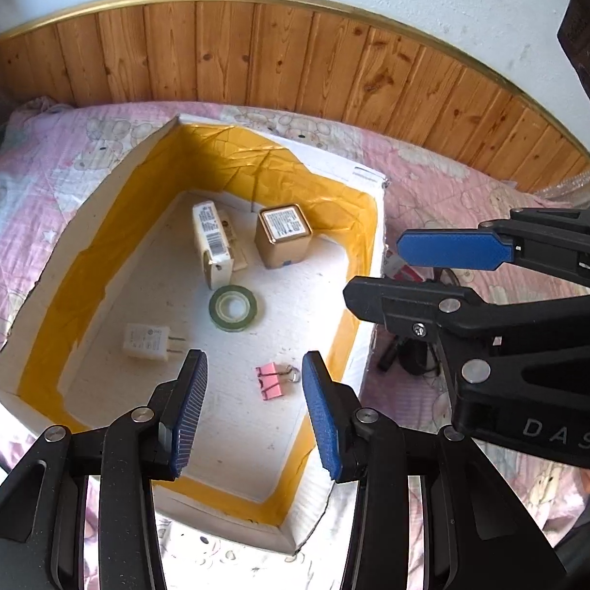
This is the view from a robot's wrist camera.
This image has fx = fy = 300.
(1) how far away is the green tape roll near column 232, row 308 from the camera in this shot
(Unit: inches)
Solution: Looks like 11.7 in.
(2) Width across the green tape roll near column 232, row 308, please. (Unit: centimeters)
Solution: About 4.7 cm.
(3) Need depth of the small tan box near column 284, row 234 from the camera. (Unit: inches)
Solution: Depth: 11.5 in.
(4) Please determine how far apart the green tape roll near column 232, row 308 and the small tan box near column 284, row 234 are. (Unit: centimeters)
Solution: About 8.9 cm, straight-line.
